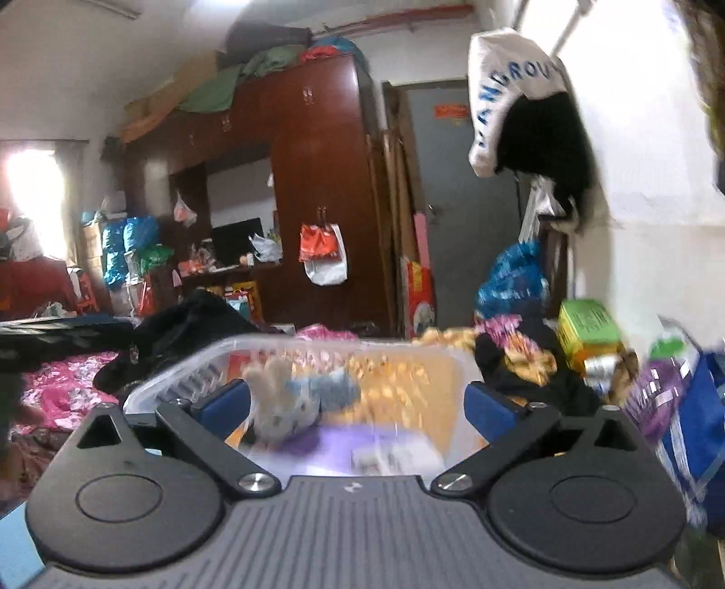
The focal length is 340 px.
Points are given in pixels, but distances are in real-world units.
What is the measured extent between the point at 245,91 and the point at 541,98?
233.1 cm

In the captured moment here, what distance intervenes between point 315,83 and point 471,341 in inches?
86.59

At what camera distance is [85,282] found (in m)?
2.624

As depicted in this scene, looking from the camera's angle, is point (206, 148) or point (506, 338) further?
point (206, 148)

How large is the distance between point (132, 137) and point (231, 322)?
290.9 centimetres

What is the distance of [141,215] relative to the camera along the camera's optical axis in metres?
2.909

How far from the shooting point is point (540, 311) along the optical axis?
4.374 feet

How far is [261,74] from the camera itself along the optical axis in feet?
7.295

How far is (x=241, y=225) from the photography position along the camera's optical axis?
9.594 feet

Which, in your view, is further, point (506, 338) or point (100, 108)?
point (100, 108)

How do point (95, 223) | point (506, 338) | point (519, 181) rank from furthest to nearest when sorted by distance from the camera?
point (95, 223) → point (519, 181) → point (506, 338)

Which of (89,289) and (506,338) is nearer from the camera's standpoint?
(506,338)

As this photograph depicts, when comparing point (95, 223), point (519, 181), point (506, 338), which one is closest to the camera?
point (506, 338)

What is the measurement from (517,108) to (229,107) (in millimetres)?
2399

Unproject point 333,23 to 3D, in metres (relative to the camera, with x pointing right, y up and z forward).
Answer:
(-0.221, 2.569, 2.307)

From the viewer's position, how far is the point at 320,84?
2.154 metres

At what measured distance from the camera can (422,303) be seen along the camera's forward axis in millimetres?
2545

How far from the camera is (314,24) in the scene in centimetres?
233.9

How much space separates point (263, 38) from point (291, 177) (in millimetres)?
1393

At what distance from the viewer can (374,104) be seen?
249.2 cm

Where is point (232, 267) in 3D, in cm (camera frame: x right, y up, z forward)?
(-109.1, 31.2, 279.4)

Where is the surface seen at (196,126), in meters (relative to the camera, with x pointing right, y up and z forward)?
(-1.451, 1.599, 2.499)

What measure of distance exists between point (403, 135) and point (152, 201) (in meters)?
2.490
